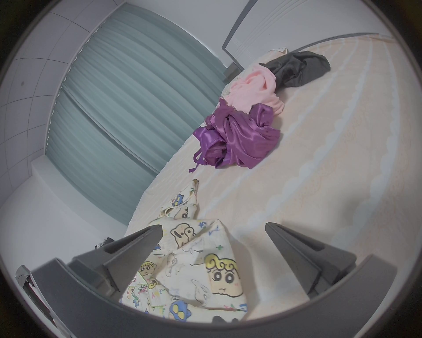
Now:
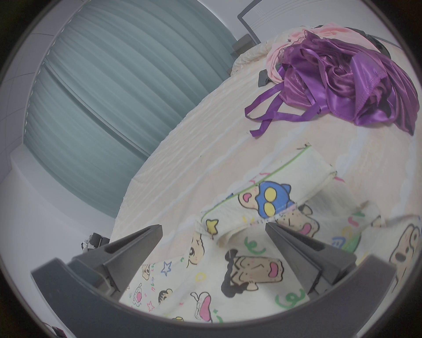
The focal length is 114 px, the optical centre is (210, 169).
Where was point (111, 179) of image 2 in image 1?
[126, 191]
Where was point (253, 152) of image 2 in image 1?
[186, 179]
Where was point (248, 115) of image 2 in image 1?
[196, 156]
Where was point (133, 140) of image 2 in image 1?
[145, 159]
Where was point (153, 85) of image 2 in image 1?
[158, 114]
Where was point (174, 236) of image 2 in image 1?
[155, 217]
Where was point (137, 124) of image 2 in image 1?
[147, 147]
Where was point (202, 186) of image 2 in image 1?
[169, 194]
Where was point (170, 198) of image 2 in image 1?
[159, 201]
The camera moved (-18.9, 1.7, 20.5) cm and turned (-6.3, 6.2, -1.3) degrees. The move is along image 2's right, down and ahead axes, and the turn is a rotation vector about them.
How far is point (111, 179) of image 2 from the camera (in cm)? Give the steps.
Match in image 1: (126, 191)
Lens distortion: too large to triangulate
Depth by eye ≈ 130.2 cm
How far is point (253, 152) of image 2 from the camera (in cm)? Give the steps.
Match in image 1: (186, 179)
Lens distortion: small
Corrected for the turn = (186, 179) rotated by (6.3, -6.2, 1.3) degrees = (173, 166)
Disparity in x = 173 - 253 = -80 px
Pixels from centre = 173 - 210 = -37 px
Depth = (focal length * move right - pixels from centre * move ahead) / disparity = (114 * (-18.9) - (-37) * 20.5) / (-80) = (-2154.6 - (-758.5)) / (-80) = -1396.1 / (-80) = 17.5 cm
